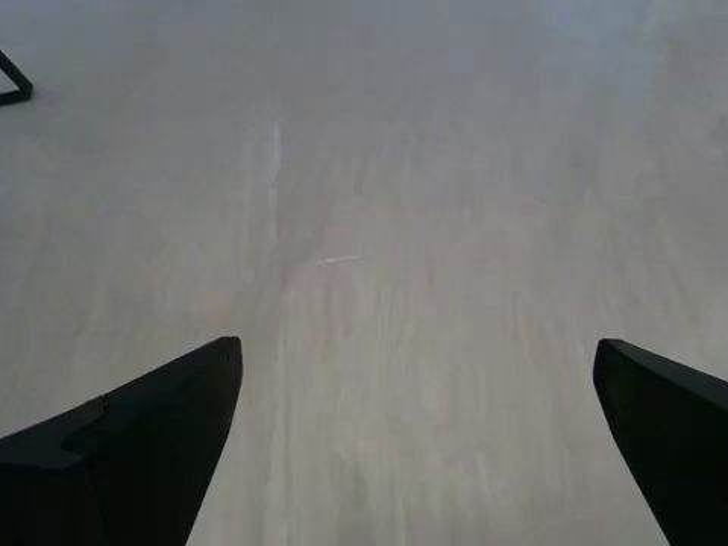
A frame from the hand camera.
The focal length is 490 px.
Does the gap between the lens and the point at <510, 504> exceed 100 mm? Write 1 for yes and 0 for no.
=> 1
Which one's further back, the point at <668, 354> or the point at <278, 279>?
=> The point at <278, 279>
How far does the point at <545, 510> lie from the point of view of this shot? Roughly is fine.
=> Around 155 mm
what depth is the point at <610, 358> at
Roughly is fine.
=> Around 100 mm
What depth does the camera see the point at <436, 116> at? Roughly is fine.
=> Around 251 mm
